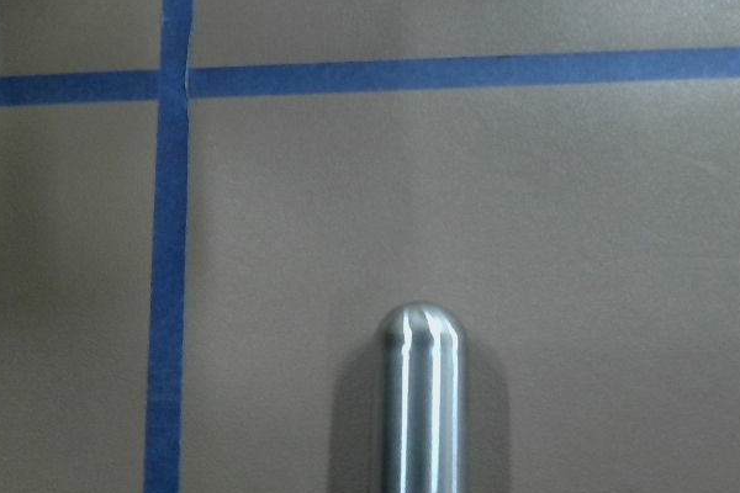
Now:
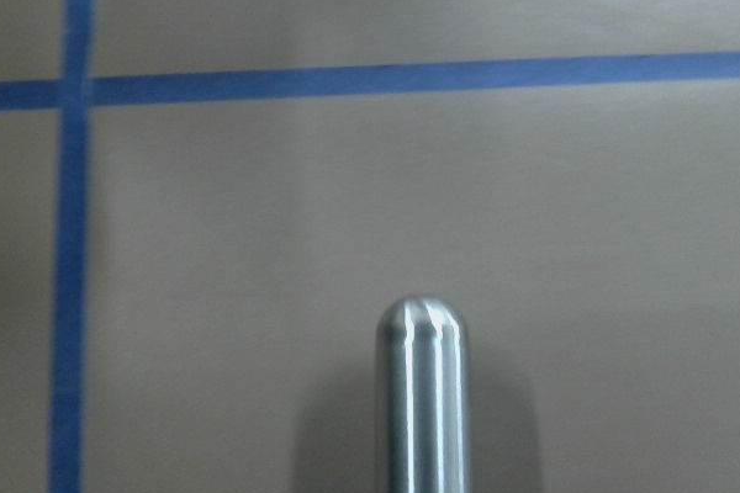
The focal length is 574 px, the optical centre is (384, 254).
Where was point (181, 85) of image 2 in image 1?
[285, 77]
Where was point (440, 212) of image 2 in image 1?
[565, 217]
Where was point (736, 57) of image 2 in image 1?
out of view
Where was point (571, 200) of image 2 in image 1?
[712, 206]
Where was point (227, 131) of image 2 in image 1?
[333, 126]
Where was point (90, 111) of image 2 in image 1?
[190, 103]
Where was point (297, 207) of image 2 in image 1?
[408, 209]
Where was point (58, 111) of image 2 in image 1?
[156, 103]
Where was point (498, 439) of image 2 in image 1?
[629, 471]
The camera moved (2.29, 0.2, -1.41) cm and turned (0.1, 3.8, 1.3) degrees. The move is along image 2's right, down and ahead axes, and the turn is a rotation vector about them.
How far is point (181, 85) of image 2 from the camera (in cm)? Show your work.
Match in image 1: (285, 77)
Lens distortion: small
Corrected for the turn = (285, 77) rotated by (-0.1, -3.8, -1.3) degrees = (241, 78)
Parallax in x = 241 - 181 = 60 px
Pixels from centre = 241 - 384 = -143 px
Depth = (focal length · move right - pixels from centre · move ahead) / parallax = (574 · 2.29 - (-143) · (-1.41)) / 60 = (1314.46 - 201.63) / 60 = 1112.83 / 60 = 18.5 cm
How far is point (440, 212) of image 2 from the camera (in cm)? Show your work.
Match in image 1: (565, 217)
Lens distortion: small
Corrected for the turn = (565, 217) rotated by (-0.1, -3.8, -1.3) degrees = (523, 215)
Parallax in x = 523 - 440 = 83 px
Pixels from centre = 523 - 384 = 139 px
Depth = (focal length · move right - pixels from centre · move ahead) / parallax = (574 · 2.29 - 139 · (-1.41)) / 83 = (1314.46 - (-195.99)) / 83 = 1510.45 / 83 = 18.2 cm
